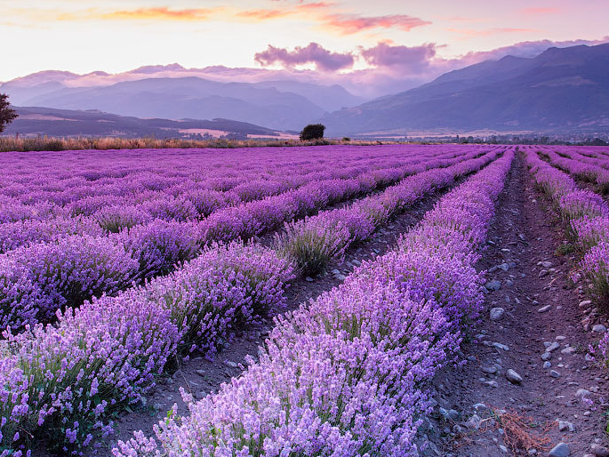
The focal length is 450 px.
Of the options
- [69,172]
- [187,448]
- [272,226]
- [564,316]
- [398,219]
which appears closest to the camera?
[187,448]

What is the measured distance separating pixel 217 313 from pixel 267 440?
7.43 ft

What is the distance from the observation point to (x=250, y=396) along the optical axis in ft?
6.71

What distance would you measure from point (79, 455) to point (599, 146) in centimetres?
7294

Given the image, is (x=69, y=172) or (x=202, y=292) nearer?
(x=202, y=292)

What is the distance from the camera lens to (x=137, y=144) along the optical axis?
30981 millimetres

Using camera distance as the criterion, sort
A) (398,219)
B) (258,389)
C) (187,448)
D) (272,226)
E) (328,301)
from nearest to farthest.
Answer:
(187,448), (258,389), (328,301), (272,226), (398,219)

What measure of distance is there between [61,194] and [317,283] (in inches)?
226

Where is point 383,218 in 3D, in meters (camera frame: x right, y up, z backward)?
(1.37, 0.15, -8.19)

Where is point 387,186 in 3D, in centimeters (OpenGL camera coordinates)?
(244, 123, -1403)

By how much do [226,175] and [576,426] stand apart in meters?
10.9

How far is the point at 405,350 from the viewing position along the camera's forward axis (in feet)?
9.54

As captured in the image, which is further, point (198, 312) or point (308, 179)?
point (308, 179)

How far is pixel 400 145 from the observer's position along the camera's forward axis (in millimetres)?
56247

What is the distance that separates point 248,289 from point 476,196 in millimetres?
6572

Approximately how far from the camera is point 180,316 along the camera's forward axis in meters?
3.42

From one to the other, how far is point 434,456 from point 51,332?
244cm

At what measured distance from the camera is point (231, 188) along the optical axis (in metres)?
10.5

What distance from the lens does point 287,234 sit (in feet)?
20.3

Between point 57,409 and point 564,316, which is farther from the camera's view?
point 564,316

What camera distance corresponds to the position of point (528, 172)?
24799 millimetres

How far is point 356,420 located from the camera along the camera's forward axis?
189 centimetres

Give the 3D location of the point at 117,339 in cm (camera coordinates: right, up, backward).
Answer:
(-119, -71, -272)
